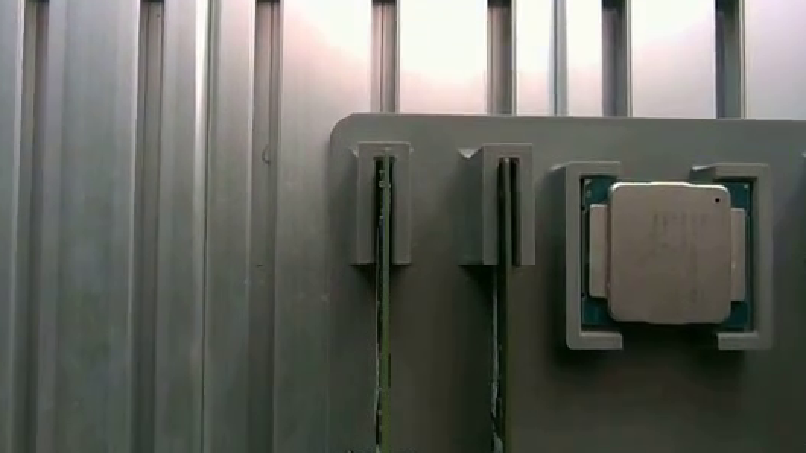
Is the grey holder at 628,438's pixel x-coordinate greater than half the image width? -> Yes.
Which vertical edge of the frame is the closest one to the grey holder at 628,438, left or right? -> Right.
